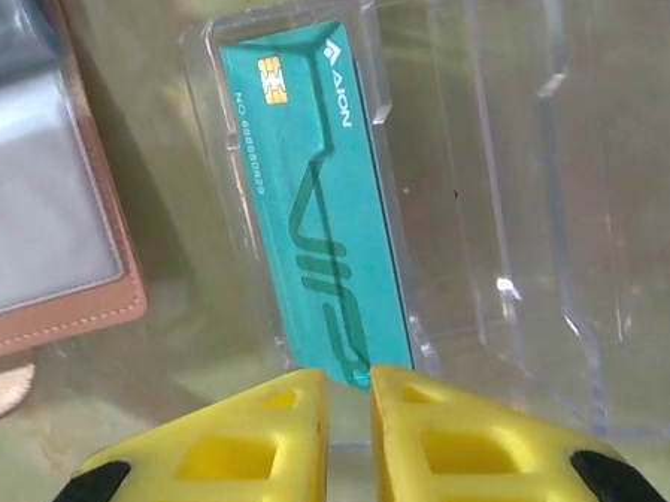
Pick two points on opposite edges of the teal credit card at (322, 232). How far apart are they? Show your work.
Physical size: about 9.1 cm
Endpoints: (280, 29), (355, 386)
Size in the image = sqrt((355 - 280)^2 + (386 - 29)^2) = 365 px
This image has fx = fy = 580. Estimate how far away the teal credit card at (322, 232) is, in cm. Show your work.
Depth = focal length * physical size / size in the image = 580 * 9.1 / 365 = 14.5 cm
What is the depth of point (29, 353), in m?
0.179
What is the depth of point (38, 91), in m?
0.158
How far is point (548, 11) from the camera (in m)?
0.160
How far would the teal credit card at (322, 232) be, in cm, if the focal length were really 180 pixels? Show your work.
Depth = focal length * physical size / size in the image = 180 * 9.1 / 365 = 4.5 cm
